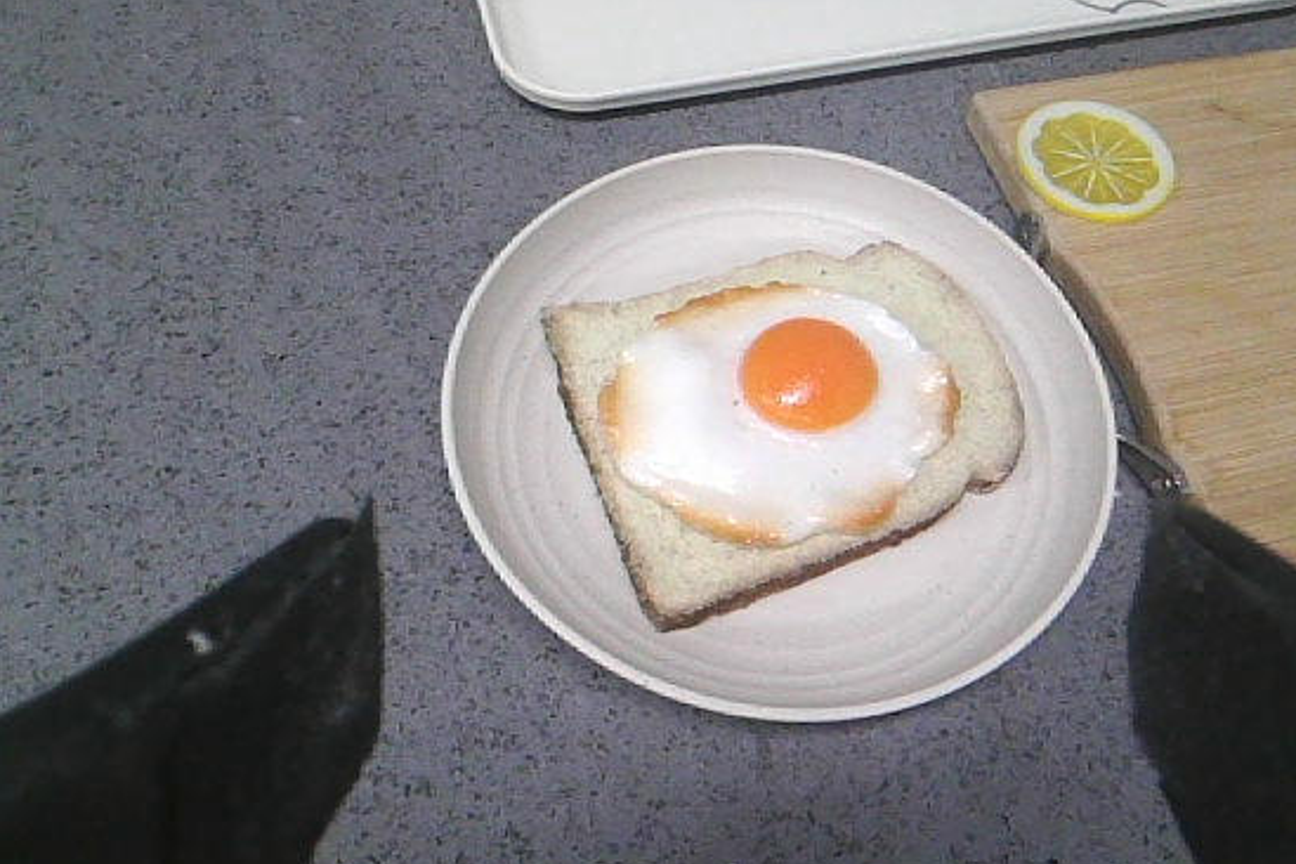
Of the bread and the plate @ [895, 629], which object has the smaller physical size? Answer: The bread.
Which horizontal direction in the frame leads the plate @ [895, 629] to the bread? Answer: Left.
